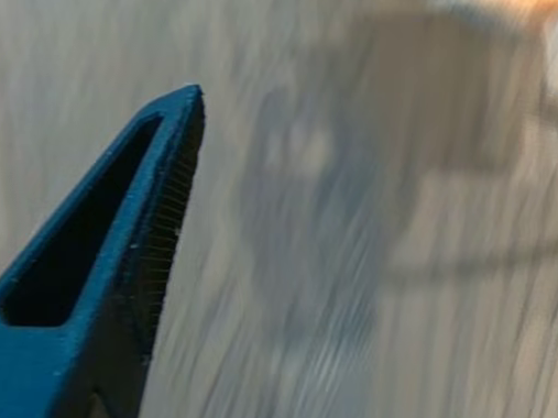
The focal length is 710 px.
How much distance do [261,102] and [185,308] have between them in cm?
8.8

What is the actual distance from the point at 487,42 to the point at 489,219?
0.206 feet

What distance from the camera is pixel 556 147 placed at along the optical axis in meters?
0.227

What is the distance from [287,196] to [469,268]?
0.070 meters

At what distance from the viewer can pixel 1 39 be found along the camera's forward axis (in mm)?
249

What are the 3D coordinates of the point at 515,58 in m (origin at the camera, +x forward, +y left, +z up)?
(0.218, -0.076, 0.049)

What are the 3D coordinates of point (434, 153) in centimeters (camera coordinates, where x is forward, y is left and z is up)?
(23.6, -5.2, 1.9)

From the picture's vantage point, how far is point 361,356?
27.4cm

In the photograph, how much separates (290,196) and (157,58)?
6.5cm

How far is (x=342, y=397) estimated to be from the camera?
0.930 feet

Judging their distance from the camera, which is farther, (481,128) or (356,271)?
(356,271)

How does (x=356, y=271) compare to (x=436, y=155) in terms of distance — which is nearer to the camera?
(x=436, y=155)

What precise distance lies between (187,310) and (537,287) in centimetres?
13.1

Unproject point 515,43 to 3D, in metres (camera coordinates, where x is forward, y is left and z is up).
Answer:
(0.216, -0.075, 0.053)

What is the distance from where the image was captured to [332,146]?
0.795 ft

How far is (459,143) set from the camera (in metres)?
0.233

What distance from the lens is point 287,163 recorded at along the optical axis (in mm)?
248

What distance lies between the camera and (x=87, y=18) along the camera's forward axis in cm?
24.0

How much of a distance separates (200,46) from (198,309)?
0.101 metres

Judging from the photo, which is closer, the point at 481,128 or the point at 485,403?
the point at 481,128

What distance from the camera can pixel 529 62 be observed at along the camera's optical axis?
218 millimetres
